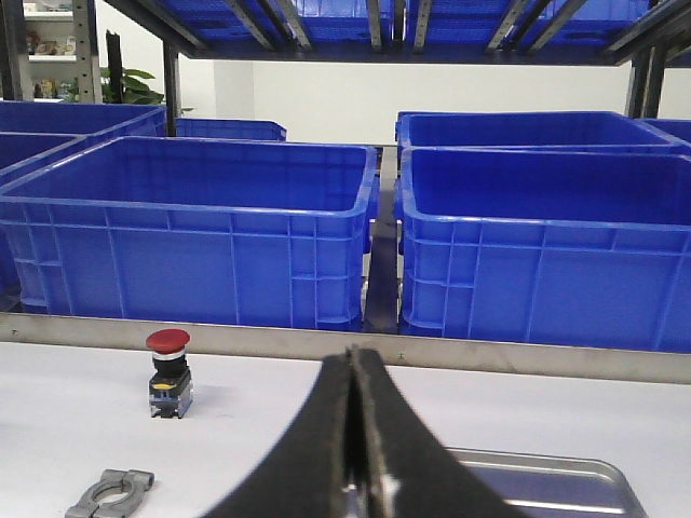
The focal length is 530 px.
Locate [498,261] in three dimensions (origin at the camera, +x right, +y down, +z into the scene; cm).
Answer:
(16.4, 1.6, 55.9)

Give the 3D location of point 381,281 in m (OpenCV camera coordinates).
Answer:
(0.054, 0.047, 0.720)

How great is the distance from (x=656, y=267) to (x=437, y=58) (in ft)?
6.321

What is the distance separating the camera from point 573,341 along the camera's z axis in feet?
1.934

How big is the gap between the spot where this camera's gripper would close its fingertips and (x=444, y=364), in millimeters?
508

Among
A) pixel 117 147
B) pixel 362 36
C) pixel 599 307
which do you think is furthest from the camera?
pixel 362 36

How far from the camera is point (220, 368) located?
59.1 cm

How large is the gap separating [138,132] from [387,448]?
1068mm

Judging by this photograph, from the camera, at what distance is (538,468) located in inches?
17.14

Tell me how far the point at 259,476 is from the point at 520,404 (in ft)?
1.701

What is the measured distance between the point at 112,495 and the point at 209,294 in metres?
0.254

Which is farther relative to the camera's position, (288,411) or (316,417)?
(288,411)

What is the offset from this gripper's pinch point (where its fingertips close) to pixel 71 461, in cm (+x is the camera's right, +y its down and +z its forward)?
(-22.4, 14.4, 32.2)

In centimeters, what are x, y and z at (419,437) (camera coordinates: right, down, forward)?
(1.1, 2.8, 7.9)

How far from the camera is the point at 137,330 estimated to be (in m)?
0.631

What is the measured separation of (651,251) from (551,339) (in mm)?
137

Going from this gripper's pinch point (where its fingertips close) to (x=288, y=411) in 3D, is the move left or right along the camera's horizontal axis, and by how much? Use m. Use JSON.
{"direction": "left", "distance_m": 0.054}

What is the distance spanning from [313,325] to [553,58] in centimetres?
205.2

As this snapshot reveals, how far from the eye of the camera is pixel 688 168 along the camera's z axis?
29.87 inches

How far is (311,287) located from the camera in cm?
59.6

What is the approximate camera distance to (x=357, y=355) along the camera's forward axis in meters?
0.109

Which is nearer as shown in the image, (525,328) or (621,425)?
(621,425)

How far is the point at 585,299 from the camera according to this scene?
0.567m

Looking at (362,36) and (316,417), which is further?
(362,36)

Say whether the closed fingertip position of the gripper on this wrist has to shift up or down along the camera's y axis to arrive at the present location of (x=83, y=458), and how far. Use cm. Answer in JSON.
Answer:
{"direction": "down", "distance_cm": 14.3}

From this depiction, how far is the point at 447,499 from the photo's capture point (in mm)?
64

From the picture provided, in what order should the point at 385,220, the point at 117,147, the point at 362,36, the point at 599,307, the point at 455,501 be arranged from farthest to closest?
the point at 362,36, the point at 385,220, the point at 117,147, the point at 599,307, the point at 455,501
